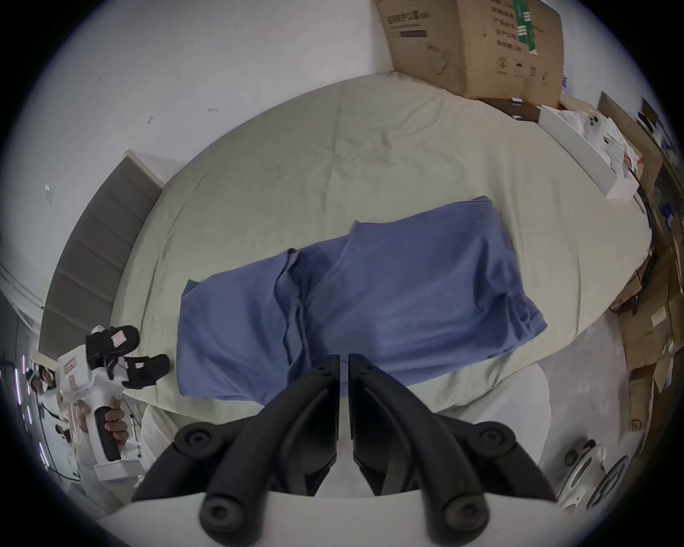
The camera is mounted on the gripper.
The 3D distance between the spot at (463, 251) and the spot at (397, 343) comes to 4.6 inches.
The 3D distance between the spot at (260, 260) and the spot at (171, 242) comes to 15.0 inches.
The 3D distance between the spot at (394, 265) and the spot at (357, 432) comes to 6.5 inches.
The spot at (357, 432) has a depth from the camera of 3.2 inches.
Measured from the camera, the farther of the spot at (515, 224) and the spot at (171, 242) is the spot at (171, 242).
